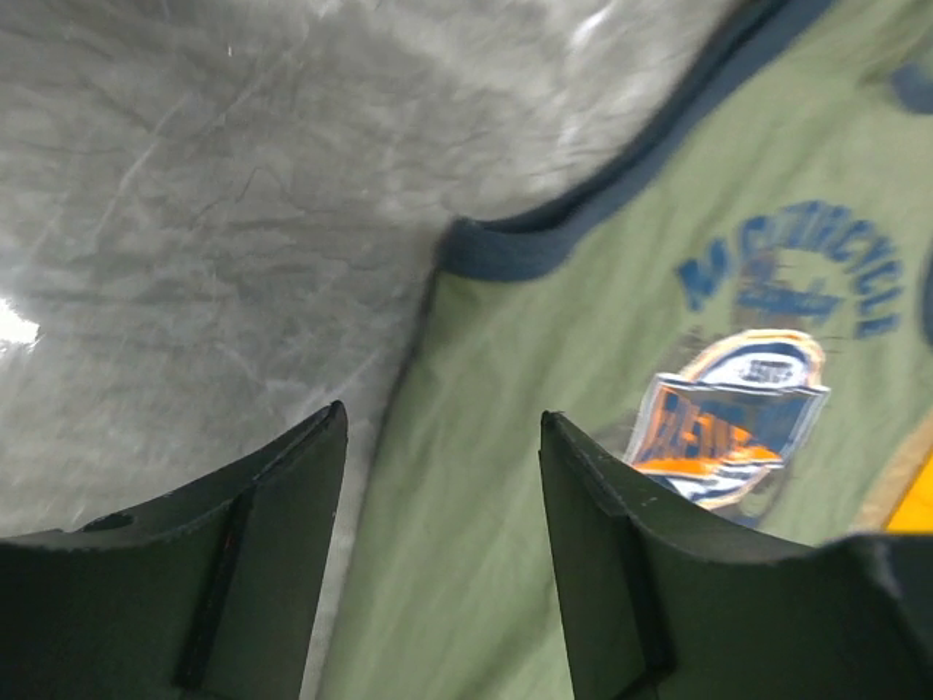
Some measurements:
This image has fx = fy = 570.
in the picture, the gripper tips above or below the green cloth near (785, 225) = below
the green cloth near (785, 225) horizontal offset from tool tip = right: 17 cm
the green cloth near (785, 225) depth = 29 cm
